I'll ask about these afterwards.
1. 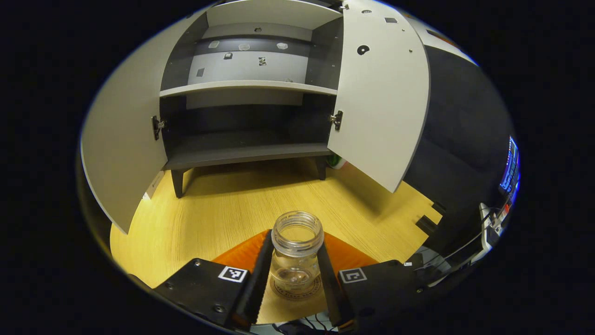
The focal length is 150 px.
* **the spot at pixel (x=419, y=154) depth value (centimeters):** 52.4
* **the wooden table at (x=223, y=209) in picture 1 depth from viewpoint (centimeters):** 34.5
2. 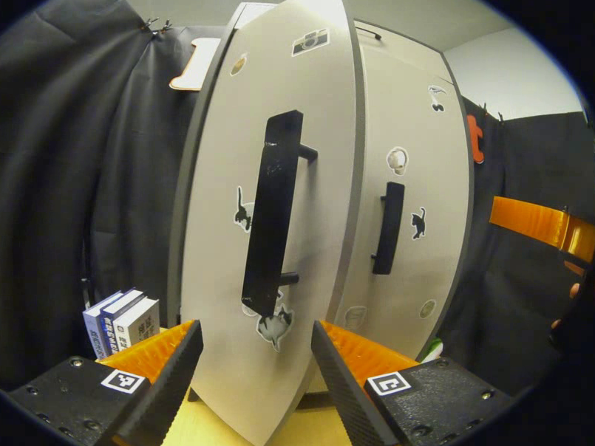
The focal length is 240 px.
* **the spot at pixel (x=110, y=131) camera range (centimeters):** 52.2
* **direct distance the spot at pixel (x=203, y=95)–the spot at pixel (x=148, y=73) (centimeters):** 59.6
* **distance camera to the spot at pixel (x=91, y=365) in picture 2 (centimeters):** 4.9
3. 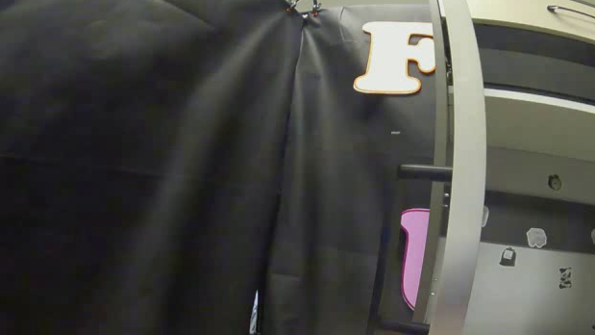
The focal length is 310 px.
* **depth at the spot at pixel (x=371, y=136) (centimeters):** 77.4
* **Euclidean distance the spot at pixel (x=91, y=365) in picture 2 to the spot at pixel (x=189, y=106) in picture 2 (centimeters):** 79.7
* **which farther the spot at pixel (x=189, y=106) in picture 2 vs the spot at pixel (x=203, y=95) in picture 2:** spot at pixel (x=189, y=106) in picture 2
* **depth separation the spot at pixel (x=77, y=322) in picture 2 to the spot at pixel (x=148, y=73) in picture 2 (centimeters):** 12.0
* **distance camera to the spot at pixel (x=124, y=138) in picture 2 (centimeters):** 55.9
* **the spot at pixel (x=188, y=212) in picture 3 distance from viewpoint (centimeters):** 53.6
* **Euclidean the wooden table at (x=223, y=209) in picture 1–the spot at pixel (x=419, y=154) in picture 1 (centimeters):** 82.1
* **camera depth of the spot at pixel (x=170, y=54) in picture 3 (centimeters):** 51.3
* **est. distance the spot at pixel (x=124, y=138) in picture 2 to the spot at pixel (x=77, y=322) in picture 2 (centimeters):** 71.0
